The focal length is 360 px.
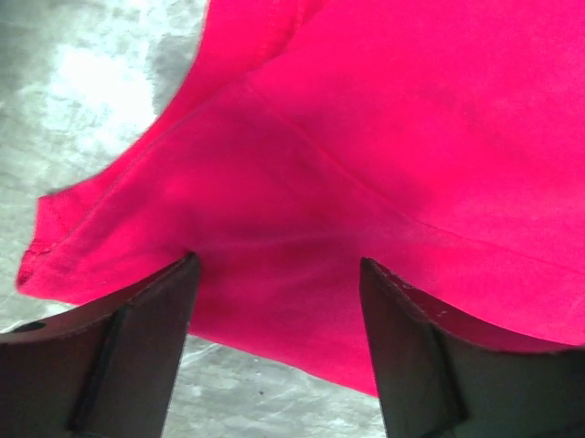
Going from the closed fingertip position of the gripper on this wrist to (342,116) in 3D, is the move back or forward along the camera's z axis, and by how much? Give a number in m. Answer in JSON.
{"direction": "back", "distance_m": 0.022}

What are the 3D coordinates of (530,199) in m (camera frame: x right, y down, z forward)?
(0.098, -0.009, 0.146)

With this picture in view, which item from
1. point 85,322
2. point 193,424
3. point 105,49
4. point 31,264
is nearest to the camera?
point 85,322

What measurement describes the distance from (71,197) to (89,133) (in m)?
0.026

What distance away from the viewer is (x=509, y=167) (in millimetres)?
139

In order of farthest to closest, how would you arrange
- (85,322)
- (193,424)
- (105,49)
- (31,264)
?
(193,424) → (31,264) → (105,49) → (85,322)

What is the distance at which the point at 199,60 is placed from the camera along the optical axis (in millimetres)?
116

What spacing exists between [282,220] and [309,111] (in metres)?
0.043

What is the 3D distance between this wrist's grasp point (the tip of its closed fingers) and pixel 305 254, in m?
0.013

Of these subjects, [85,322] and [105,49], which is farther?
[105,49]

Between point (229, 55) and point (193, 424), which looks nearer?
point (229, 55)

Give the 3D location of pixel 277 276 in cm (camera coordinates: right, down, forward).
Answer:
(-0.6, 2.4, 15.4)

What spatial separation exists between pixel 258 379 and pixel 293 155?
0.125 meters

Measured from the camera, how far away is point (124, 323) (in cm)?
8.5

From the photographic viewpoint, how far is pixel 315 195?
13.9 centimetres

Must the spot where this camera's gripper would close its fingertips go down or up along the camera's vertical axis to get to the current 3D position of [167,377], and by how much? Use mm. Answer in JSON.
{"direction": "down", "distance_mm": 33}

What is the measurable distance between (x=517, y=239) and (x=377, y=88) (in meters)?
0.093

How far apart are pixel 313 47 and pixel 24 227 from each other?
0.421 feet

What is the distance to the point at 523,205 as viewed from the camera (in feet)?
0.481

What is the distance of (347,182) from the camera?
0.137m

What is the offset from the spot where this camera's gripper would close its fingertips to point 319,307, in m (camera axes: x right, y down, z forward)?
(0.019, 0.021, 0.013)

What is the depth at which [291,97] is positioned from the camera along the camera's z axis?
0.401 ft

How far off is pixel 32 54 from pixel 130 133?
0.036 metres

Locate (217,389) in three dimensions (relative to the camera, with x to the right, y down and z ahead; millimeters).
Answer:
(-40, 90, 191)

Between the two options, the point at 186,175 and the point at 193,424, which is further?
the point at 193,424

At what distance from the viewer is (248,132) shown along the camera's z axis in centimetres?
12.7

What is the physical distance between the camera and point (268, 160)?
0.132 m
